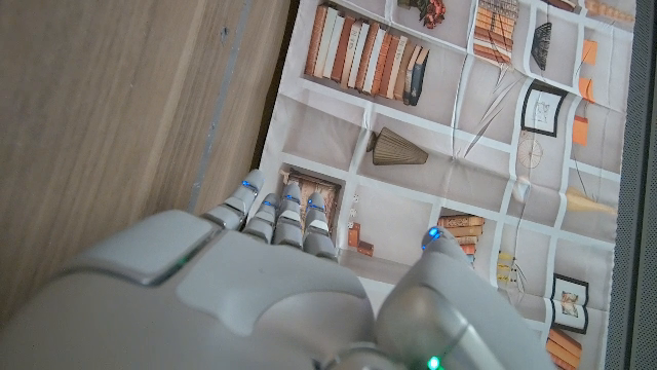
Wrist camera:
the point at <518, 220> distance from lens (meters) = 0.518
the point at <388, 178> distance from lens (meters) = 0.494
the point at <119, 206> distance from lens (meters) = 0.142
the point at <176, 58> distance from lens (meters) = 0.161
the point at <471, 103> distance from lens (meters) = 0.514
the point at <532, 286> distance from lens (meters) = 0.512
